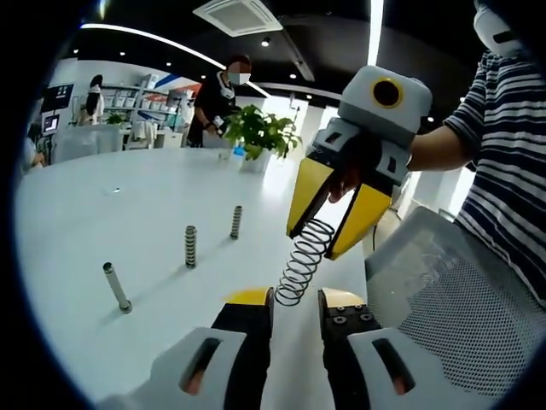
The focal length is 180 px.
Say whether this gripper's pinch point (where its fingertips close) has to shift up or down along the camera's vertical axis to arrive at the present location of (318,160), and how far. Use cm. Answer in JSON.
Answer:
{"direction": "up", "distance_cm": 9.2}

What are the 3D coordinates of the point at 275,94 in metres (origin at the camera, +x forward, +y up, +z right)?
(4.042, 3.038, -0.337)

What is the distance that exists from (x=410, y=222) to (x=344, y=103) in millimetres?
294

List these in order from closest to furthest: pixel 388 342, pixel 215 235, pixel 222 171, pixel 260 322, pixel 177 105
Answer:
pixel 388 342
pixel 260 322
pixel 215 235
pixel 222 171
pixel 177 105

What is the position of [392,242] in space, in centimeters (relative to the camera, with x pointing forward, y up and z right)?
(33.6, -6.9, 22.2)

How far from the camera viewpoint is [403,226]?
1.084ft

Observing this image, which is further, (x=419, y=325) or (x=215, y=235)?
(x=215, y=235)

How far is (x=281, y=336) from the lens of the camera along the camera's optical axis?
0.509 ft

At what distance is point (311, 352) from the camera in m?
0.143

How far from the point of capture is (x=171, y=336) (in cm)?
11.0

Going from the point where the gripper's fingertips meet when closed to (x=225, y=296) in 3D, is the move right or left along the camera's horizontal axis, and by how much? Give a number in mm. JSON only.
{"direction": "left", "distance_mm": 77}

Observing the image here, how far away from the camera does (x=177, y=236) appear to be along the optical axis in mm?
255

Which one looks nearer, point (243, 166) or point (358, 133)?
point (358, 133)

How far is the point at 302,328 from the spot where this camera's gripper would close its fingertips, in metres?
0.095

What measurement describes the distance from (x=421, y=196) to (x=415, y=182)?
0.450 m

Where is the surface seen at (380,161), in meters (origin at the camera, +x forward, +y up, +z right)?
(0.127, 0.039, 0.073)

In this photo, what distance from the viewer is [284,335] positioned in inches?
6.23

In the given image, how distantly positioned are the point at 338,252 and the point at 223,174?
0.684 metres

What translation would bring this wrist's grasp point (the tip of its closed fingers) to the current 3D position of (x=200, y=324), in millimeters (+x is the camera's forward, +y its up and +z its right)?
(23, -56, -91)

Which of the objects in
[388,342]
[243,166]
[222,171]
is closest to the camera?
[388,342]

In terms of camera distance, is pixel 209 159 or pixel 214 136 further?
pixel 214 136

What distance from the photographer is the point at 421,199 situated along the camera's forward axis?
3.582m

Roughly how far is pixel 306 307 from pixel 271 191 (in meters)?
0.483

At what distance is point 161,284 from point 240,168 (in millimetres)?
743

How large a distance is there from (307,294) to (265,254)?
3.85 inches

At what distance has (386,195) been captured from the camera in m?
0.099

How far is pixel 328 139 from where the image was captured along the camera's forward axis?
13.7 cm
